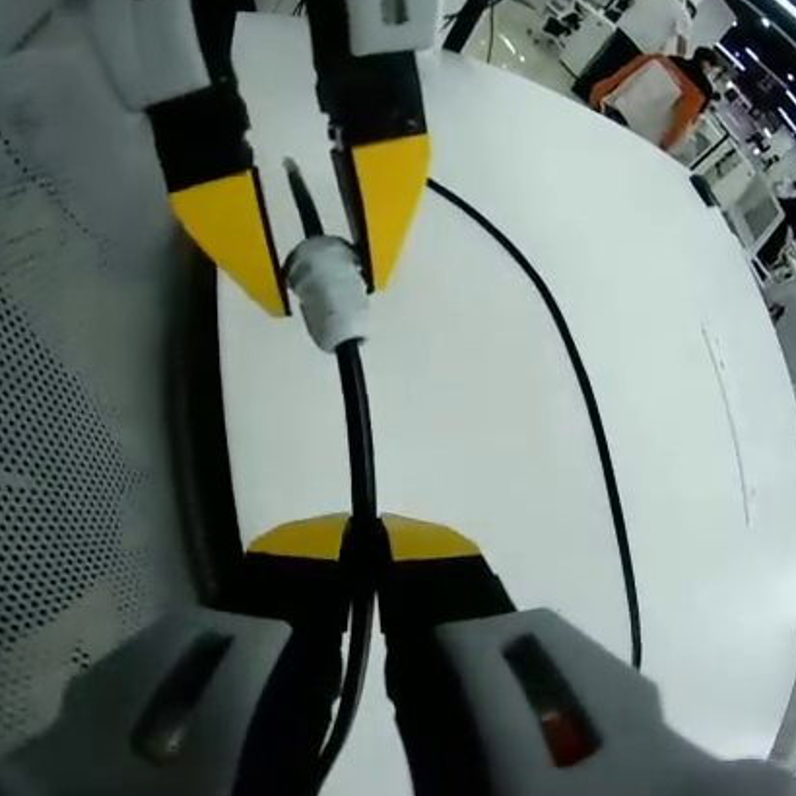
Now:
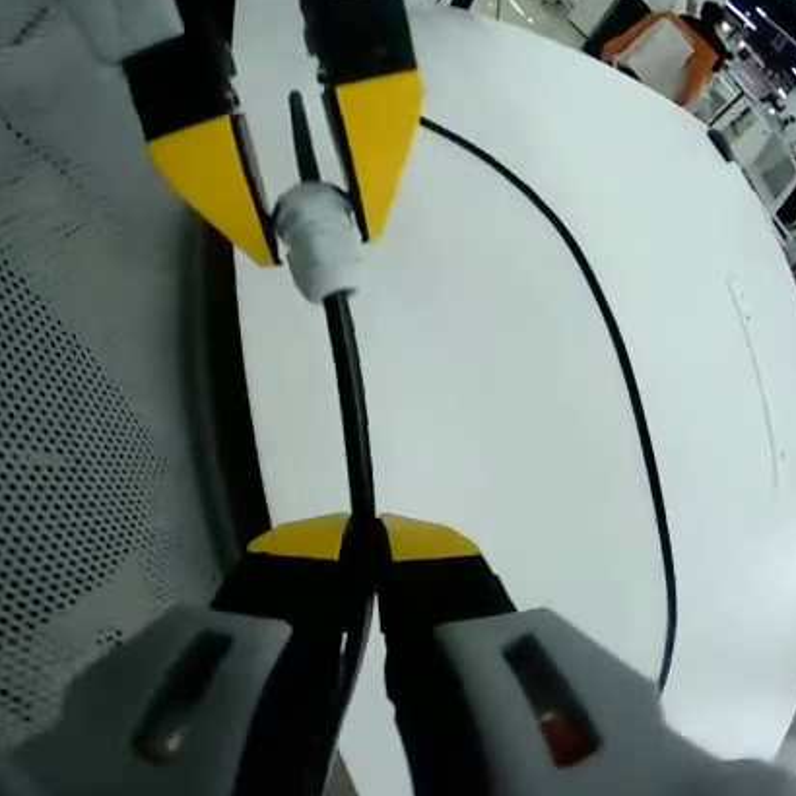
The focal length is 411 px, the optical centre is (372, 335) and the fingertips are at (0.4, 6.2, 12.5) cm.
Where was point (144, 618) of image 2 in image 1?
[116, 636]
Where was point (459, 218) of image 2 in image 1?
[438, 266]
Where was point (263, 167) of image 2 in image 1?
[276, 219]
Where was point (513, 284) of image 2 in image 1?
[485, 330]
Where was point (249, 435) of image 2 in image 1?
[224, 457]
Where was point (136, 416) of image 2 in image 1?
[113, 436]
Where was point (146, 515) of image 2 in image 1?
[117, 534]
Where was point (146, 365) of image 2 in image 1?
[125, 387]
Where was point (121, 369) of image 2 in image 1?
[100, 390]
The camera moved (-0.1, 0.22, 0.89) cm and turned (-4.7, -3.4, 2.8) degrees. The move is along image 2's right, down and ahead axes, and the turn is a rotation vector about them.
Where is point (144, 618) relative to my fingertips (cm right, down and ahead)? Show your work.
Same point in image 1: (116, 636)
Lens distortion: too large to triangulate
Estimated depth ≈ 13.3 cm
Right of the camera ≈ -10.4 cm
Down from the camera ≈ 12.9 cm
From the fingertips = (right, down, depth) − fingertips = (-10.4, 12.9, 13.3) − (0.4, 6.2, 12.5) = (-10.8, 6.7, 0.8) cm
Would the fingertips close on that exact spot? no
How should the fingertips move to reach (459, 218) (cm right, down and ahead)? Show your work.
Same point in image 1: (438, 266)
Lens distortion: small
Without the rotation = (438, 266) rotated by (4.7, 3.4, -2.8) degrees = (460, 226)
Shift in y = 226 − 218 = 8 px, too small to triangulate
Estimated depth ≈ 25.6 cm
Right of the camera ≈ 5.6 cm
Down from the camera ≈ -7.7 cm
From the fingertips = (right, down, depth) − fingertips = (5.6, -7.7, 25.6) − (0.4, 6.2, 12.5) = (5.2, -13.9, 13.1) cm
Would the fingertips close on that exact spot? no
